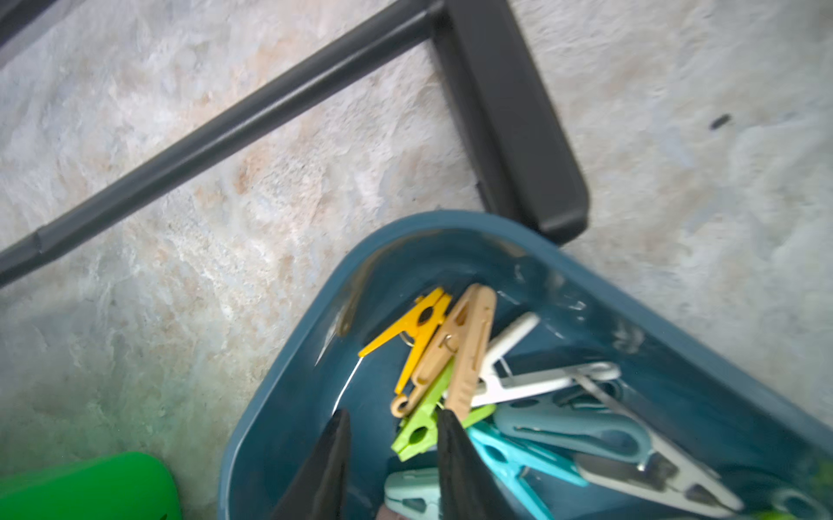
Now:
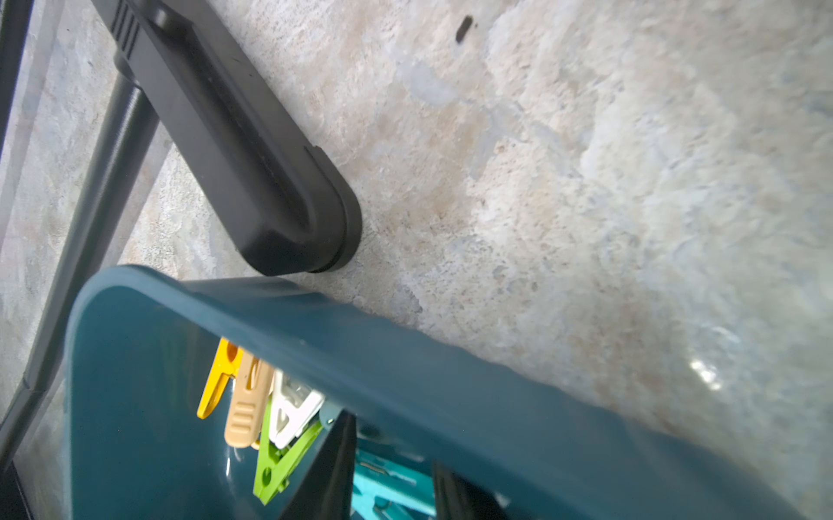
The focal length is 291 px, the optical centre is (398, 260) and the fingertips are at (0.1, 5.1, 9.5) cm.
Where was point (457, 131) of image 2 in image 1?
[687, 192]
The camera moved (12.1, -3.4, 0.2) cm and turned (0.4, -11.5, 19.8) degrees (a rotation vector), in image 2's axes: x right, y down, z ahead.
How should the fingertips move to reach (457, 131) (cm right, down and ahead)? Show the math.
Match in image 1: (687, 192)
Lens distortion: small
With the camera's turn undone = (687, 192) rotated by (-0.4, 11.5, -19.8) degrees = (775, 47)
Disparity in x = 775 - 457 = 318 px
Pixels from centre = 775 - 398 = 377 px
Depth = (focal length × move right - pixels from centre × move ahead) / disparity = (291 × 12.1 - 377 × 0.2) / 318 = (3521.1 - 75.4) / 318 = 3445.7 / 318 = 10.8 cm
Right of the camera ≈ 2.2 cm
Down from the camera ≈ -4.5 cm
Offset = (right, down, depth) - fingertips = (2.2, -4.5, 10.8) - (0.1, 5.1, 9.5) = (2.1, -9.6, 1.3) cm
If I closed now, would that point be between the fingertips? no
